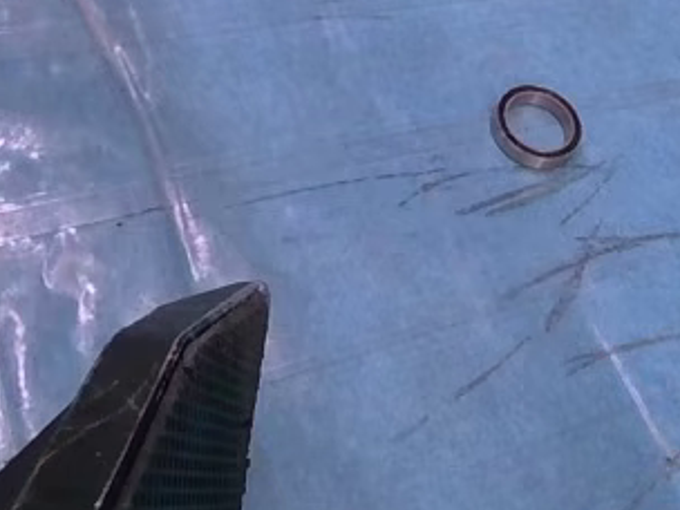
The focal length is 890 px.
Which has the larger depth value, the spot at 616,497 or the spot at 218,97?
It would be the spot at 218,97.
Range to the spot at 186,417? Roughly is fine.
The spot at 186,417 sits about 8 cm away.
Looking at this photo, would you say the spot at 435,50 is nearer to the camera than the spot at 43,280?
No.
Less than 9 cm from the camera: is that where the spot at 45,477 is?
Yes.
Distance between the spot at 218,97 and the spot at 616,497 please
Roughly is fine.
Looks like 11 cm.
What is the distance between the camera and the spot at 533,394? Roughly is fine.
The spot at 533,394 sits about 16 cm away.
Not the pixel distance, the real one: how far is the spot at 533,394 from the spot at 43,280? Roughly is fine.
Roughly 9 cm in a straight line.
